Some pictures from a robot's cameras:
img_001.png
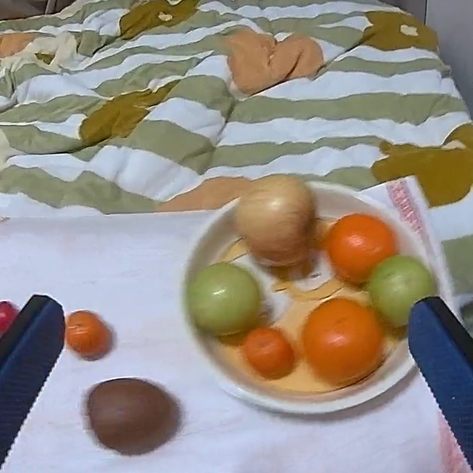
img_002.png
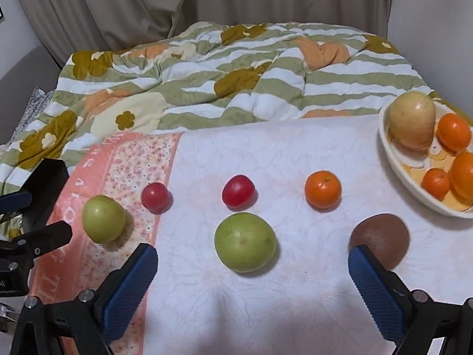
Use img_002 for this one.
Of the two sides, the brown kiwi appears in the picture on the right.
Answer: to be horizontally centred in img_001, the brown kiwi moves right.
